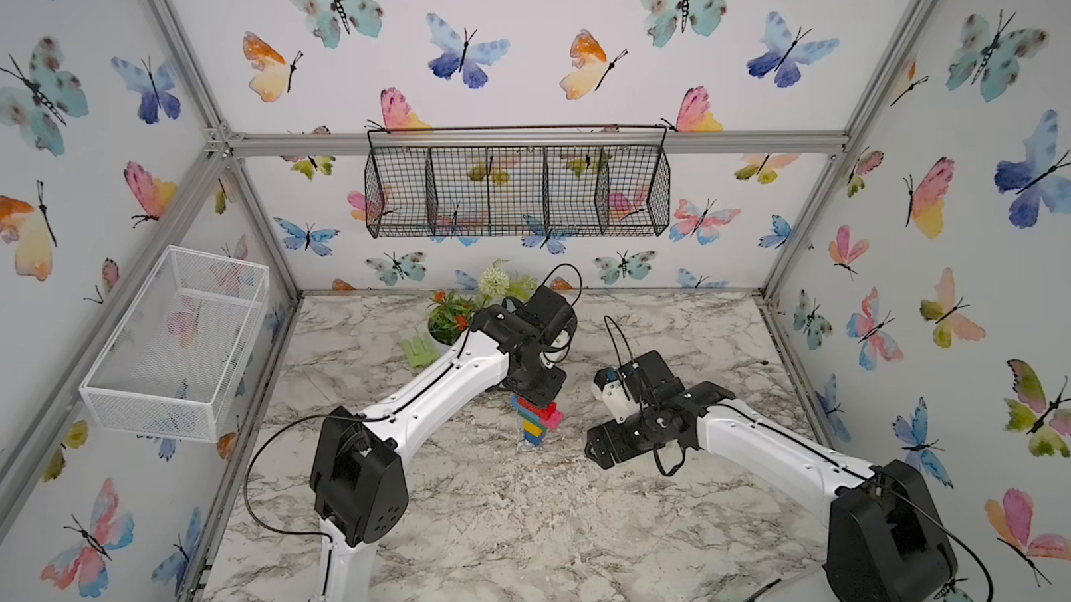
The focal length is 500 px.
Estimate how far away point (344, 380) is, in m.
1.07
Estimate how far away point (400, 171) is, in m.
0.98
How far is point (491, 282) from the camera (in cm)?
98.8
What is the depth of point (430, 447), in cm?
97.2
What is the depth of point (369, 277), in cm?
124.1
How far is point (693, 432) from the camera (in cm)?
61.9
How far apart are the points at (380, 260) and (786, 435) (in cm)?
94.9
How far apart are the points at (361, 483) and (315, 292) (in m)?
0.89
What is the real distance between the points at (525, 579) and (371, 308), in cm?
70.5
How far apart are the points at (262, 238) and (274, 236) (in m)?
0.03
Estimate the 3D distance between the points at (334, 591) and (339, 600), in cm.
1.5
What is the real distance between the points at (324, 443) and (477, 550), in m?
0.45
